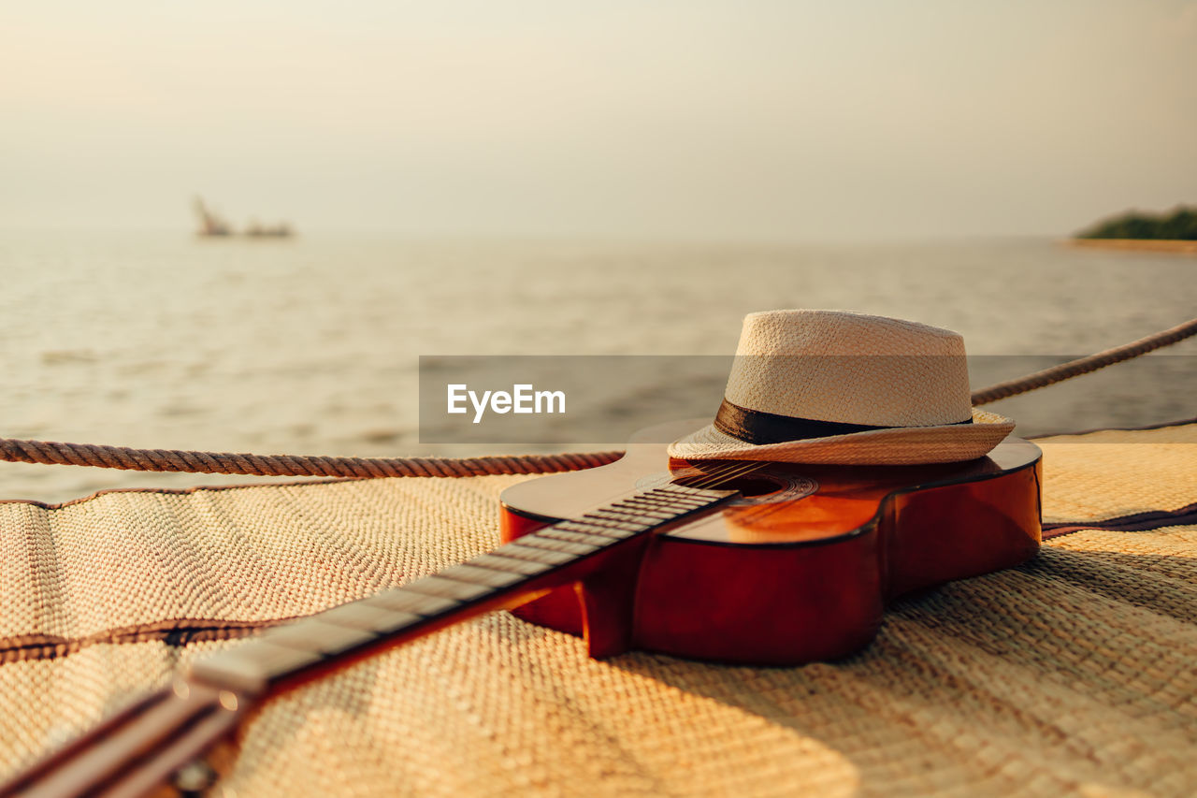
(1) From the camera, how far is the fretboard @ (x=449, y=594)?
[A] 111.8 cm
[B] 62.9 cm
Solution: [B]
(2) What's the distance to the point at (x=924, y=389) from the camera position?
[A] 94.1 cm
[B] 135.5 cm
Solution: [A]
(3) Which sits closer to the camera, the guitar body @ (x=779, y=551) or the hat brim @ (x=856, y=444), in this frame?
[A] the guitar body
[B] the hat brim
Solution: [A]
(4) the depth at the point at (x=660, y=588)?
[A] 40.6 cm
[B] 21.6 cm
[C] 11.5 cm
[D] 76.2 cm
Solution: [D]
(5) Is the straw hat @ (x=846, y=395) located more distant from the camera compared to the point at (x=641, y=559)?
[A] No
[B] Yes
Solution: [B]
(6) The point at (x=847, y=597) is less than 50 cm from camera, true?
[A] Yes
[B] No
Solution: [B]
